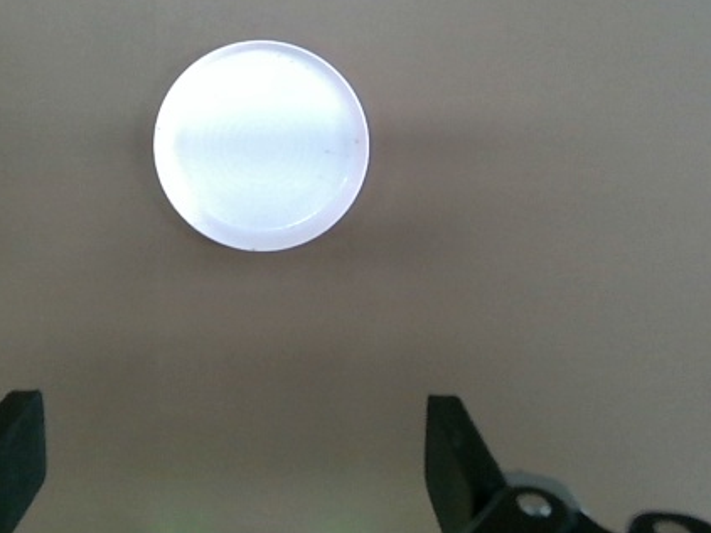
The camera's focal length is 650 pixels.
Prompt: How much up-down offset separates the plate at x=260, y=129 from the TCP's approach line in the tool frame?
Response: Up 5.1 centimeters.

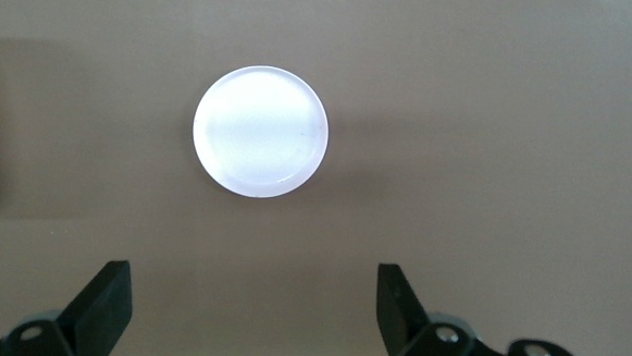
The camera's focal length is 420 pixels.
Prompt: How much up-down offset separates the plate at x=260, y=119 from the TCP's approach line in the tool frame?
Response: Up 1.2 centimeters.

